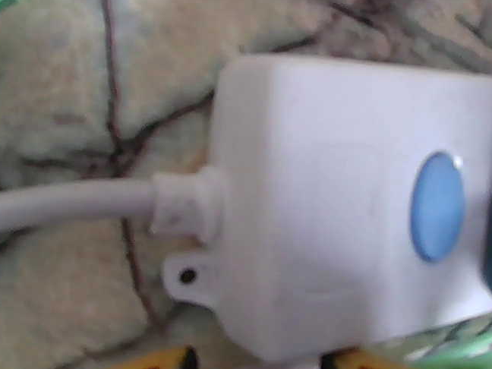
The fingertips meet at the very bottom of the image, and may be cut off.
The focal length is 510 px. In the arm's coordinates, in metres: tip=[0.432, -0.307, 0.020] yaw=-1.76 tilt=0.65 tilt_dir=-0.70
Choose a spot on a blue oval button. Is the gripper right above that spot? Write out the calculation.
Blue oval button: pixel (438, 204)
Going straight down, the gripper lands at: (218, 334)
Gap right in the picture ~ 0.030 m
Gap up in the picture ~ 0.029 m
Picture right, in the arm's axes = (cos(yaw), sin(yaw)) = (cos(-1.76), sin(-1.76)) = (-0.188, -0.982)
Picture up, in the arm's axes = (-sin(yaw), cos(yaw)) = (0.982, -0.188)
Move = gap right * picture right + gap up * picture up = 0.030 * (-0.188, -0.982) + 0.029 * (0.982, -0.188) = (0.023, -0.035) m
Goal = tip + move = (0.432, -0.307) + (0.023, -0.035) = (0.455, -0.342) m
Length of the move = sqrt(0.023**2 + (-0.035)**2) = 0.042 m
Lined up (within 0.02 m)? 0.042 >= 0.02, so no
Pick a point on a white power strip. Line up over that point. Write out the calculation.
White power strip: pixel (344, 240)
Going straight down, the gripper lands at: (218, 334)
Gap right in the picture ~ 0.010 m
Gap up in the picture ~ 0.025 m
Picture right, in the arm's axes = (cos(yaw), sin(yaw)) = (cos(-1.76), sin(-1.76)) = (-0.188, -0.982)
Picture up, in the arm's axes = (-sin(yaw), cos(yaw)) = (0.982, -0.188)
Move = gap right * picture right + gap up * picture up = 0.010 * (-0.188, -0.982) + 0.025 * (0.982, -0.188) = (0.023, -0.015) m
Goal = tip + move = (0.432, -0.307) + (0.023, -0.015) = (0.455, -0.322) m
Length of the move = sqrt(0.023**2 + (-0.015)**2) = 0.027 m
Lined up before moving (within 0.02 m)? 0.027 >= 0.02, so no
